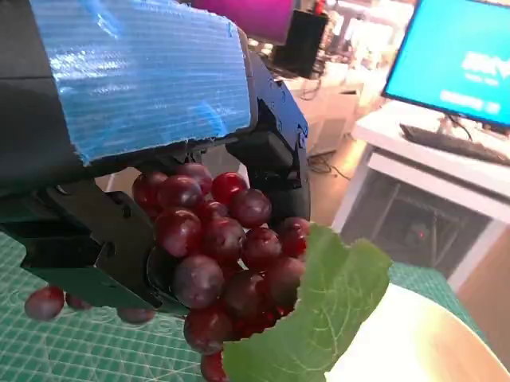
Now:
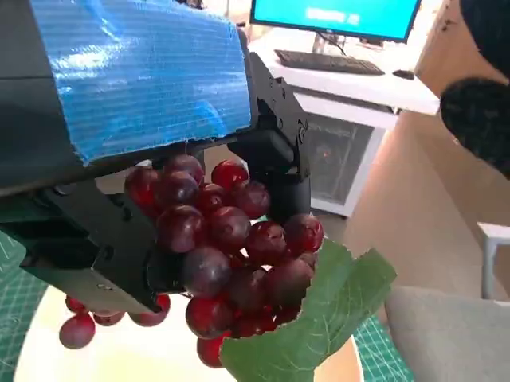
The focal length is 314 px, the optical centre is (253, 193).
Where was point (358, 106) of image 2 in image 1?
[484, 195]
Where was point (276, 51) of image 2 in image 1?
[401, 125]
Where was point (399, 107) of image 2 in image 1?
out of view
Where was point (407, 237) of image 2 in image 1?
out of view
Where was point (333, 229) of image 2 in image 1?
hidden
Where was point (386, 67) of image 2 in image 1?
out of view
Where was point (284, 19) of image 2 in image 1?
[415, 97]
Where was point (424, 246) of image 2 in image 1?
out of view
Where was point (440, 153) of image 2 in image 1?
out of view
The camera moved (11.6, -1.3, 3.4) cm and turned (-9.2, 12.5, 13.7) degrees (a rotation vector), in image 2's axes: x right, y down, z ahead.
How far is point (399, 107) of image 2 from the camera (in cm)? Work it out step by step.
In image 1: out of view, so can't triangulate
Estimated depth ≈ 108.5 cm
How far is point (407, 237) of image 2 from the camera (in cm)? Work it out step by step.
In image 1: out of view, so can't triangulate
Estimated depth ≈ 163.5 cm
